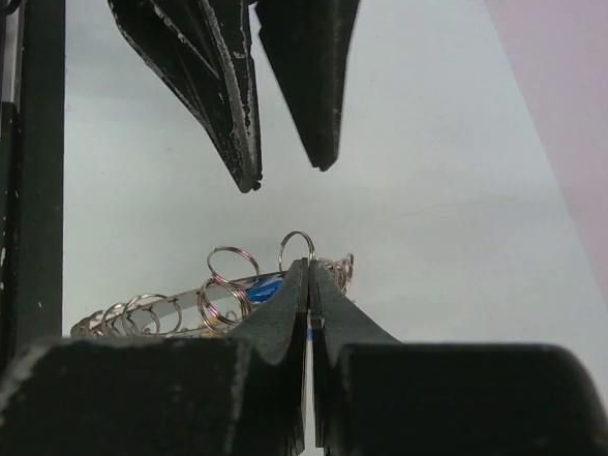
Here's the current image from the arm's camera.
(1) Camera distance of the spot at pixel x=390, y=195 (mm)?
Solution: 512 mm from the camera.
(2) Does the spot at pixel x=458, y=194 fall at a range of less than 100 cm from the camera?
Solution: Yes
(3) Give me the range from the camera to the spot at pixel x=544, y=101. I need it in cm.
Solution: I'd say 65.3 cm.
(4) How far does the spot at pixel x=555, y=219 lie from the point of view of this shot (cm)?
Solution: It's about 60.9 cm away.
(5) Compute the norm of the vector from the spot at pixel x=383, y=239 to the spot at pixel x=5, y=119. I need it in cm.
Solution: Somewhere around 40.3 cm.
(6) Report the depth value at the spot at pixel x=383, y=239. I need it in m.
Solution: The spot at pixel x=383, y=239 sits about 0.484 m away.
